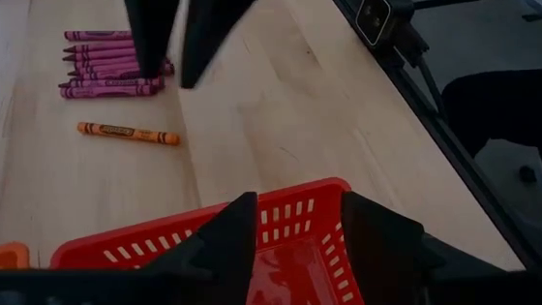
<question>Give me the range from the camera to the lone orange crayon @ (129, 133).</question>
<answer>approximately 0.256 metres</answer>
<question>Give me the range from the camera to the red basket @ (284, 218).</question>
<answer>approximately 0.190 metres</answer>
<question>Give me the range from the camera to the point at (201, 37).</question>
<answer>approximately 0.179 metres</answer>
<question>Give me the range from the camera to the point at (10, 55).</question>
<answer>approximately 0.309 metres</answer>
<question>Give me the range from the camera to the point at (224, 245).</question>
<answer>approximately 0.067 metres</answer>
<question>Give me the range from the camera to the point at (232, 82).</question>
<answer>approximately 0.295 metres</answer>
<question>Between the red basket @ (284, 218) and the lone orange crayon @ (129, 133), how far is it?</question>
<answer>approximately 0.151 metres</answer>
